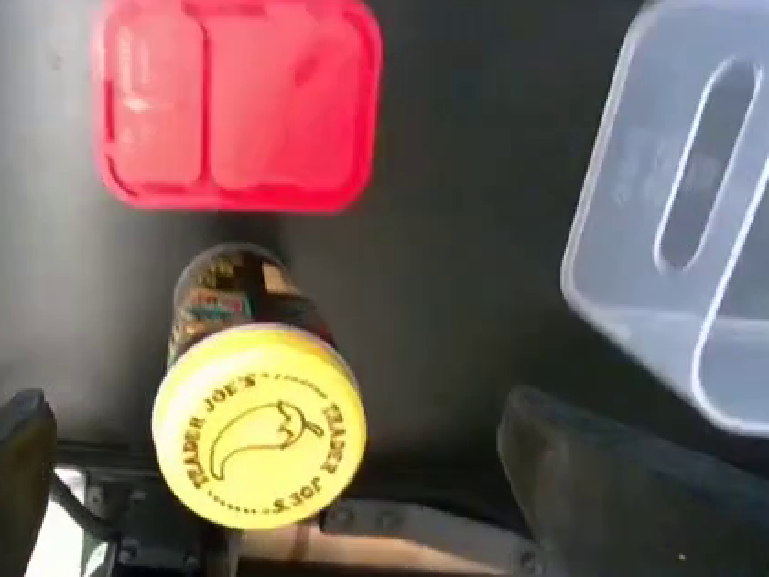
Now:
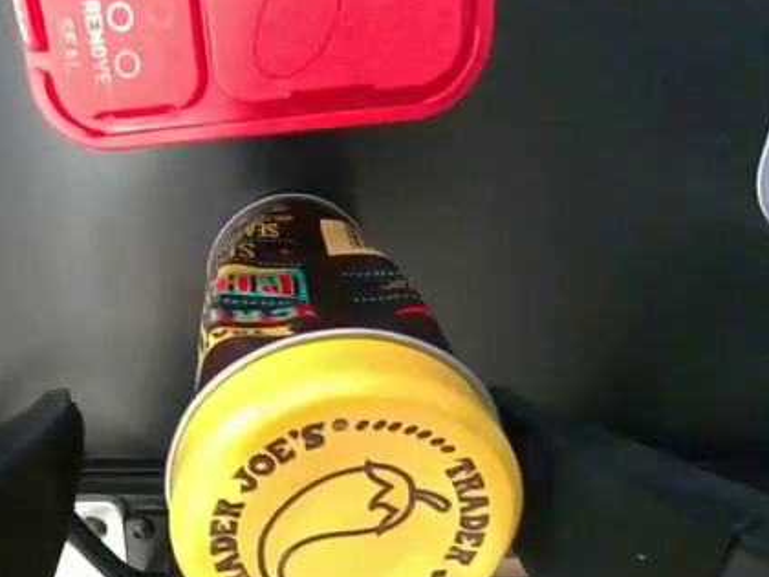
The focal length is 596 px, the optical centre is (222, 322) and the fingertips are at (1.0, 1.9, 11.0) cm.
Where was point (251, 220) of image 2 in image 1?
[214, 261]
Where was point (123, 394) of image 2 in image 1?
[95, 386]
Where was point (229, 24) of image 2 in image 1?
[224, 142]
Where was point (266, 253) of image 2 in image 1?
[224, 283]
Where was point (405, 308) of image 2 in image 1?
[311, 322]
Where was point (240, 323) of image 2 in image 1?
[206, 323]
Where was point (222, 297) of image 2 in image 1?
[194, 307]
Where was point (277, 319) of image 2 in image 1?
[229, 323]
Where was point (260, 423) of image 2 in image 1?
[219, 371]
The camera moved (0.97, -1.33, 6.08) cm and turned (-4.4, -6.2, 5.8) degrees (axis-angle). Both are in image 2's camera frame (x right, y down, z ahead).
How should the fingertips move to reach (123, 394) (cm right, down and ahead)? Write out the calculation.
Same point in image 1: (95, 386)
Lens distortion: small
With the camera's turn undone = (95, 386) rotated by (4.4, 6.2, -5.8) degrees = (166, 348)
Parallax in y = 348 - 394 = -46 px
Pixels from centre = 348 - 322 = 26 px
Depth = (focal length * move down - pixels from centre * move ahead) / parallax = (596 * (-1.33) - 26 * 6.08) / (-46) = (-792.68 - 158.08) / (-46) = -950.76 / (-46) = 20.7 cm
Right of the camera = (x - centre x) * depth / focal length = (123 - 222) * 20.7 / 596 = -3.4 cm
Down from the camera = (y - centre y) * depth / focal length = (394 - 322) * 20.7 / 596 = 2.5 cm
From the fingertips = (right, down, depth) - fingertips = (-3.4, 2.5, 20.7) - (1.0, 1.9, 11.0) = (-4.4, 0.6, 9.7) cm
Between the fingers? no
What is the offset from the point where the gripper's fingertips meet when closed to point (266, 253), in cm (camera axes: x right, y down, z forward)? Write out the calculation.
Same point in image 1: (224, 283)
Lens distortion: small
With the camera's turn undone = (224, 283) rotated by (4.4, 6.2, -5.8) degrees = (283, 233)
Parallax in y = 233 - 253 = -20 px
Pixels from centre = 233 - 322 = -89 px
Depth = (focal length * move down - pixels from centre * move ahead) / parallax = (596 * (-1.33) - (-89) * 6.08) / (-20) = (-792.68 - (-541.12)) / (-20) = -251.56 / (-20) = 12.6 cm
Right of the camera = (x - centre x) * depth / focal length = (266 - 222) * 12.6 / 596 = 0.9 cm
Down from the camera = (y - centre y) * depth / focal length = (253 - 322) * 12.6 / 596 = -1.5 cm
From the fingertips = (right, down, depth) - fingertips = (0.9, -1.5, 12.6) - (1.0, 1.9, 11.0) = (-0.1, -3.4, 1.6) cm
Between the fingers? no
